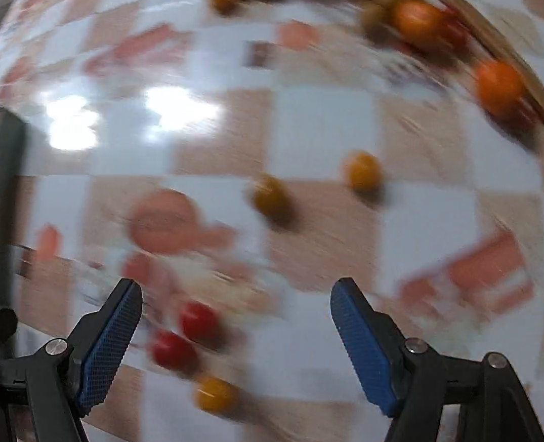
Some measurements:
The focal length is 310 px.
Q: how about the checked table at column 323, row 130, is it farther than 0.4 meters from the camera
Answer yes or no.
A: no
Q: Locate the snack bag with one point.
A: I don't see any snack bag in this image.
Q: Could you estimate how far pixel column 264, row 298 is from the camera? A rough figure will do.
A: That's 0.17 meters.
